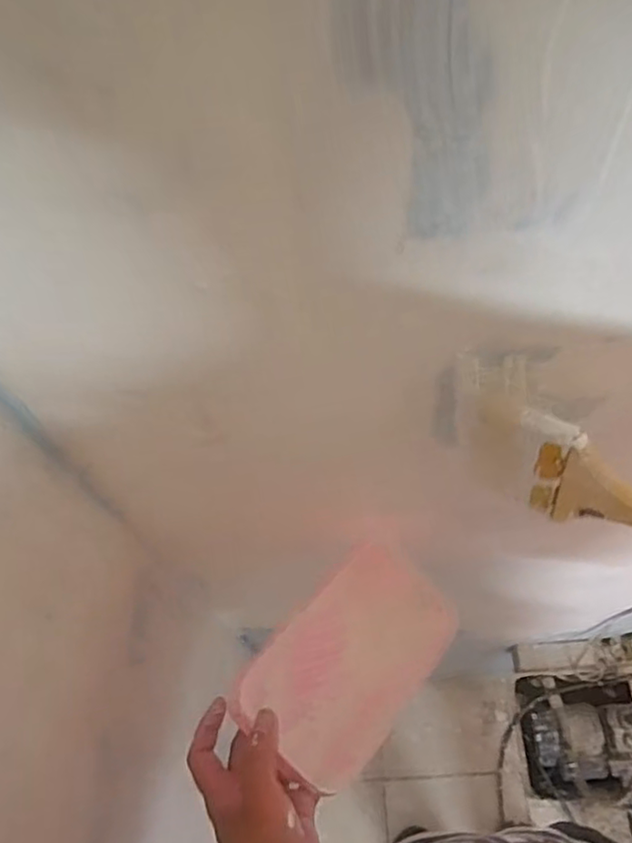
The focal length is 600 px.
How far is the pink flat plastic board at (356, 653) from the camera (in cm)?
50.0
